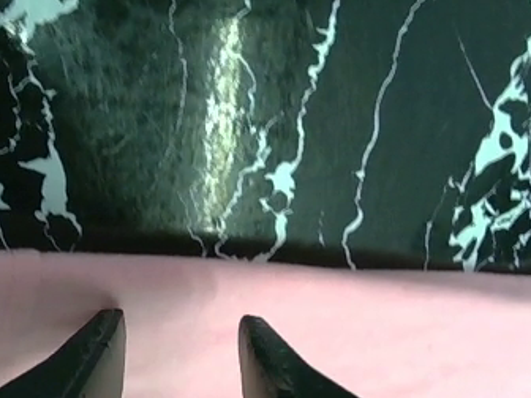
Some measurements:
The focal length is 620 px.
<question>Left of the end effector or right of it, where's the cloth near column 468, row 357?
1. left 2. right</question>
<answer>2</answer>
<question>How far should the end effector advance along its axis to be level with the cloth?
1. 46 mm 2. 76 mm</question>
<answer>1</answer>
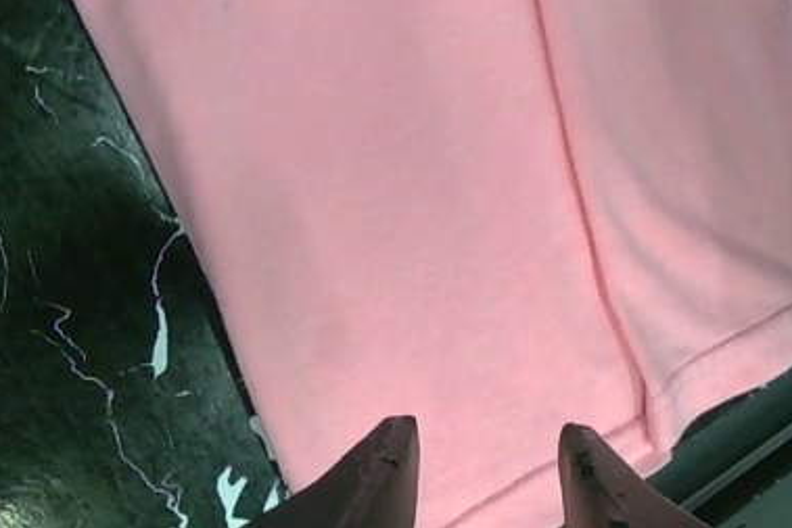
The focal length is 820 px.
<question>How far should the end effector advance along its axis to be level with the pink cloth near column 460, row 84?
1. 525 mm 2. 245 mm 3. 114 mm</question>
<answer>3</answer>
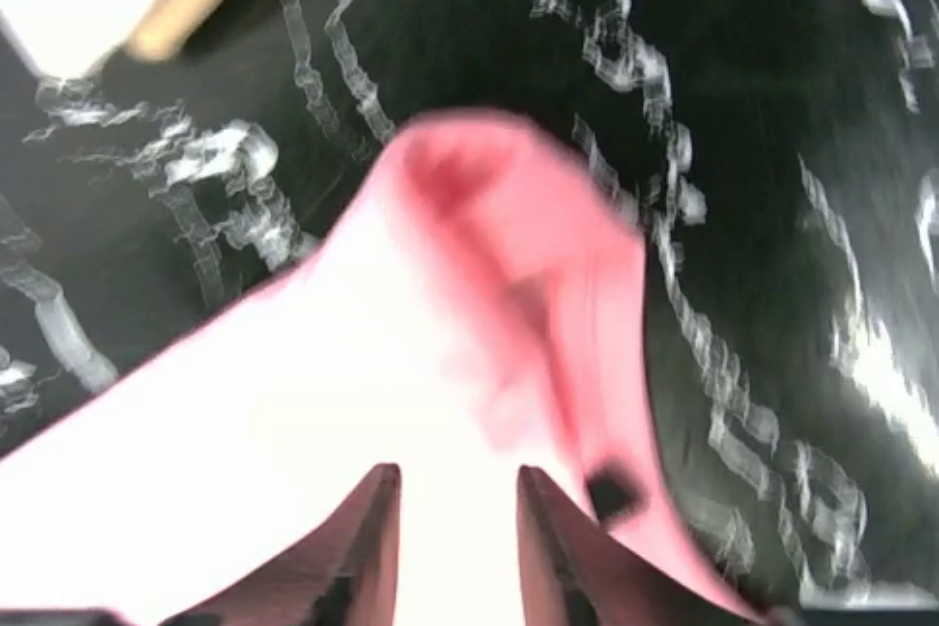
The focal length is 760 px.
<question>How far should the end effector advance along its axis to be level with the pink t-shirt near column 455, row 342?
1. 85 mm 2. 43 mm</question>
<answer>2</answer>
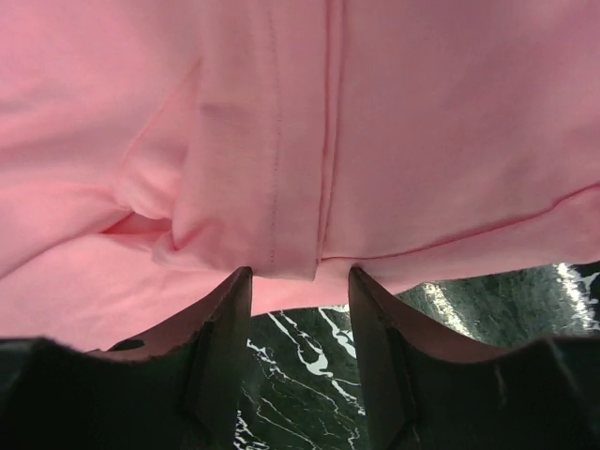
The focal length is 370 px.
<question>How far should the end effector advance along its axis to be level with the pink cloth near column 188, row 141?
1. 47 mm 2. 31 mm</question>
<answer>1</answer>
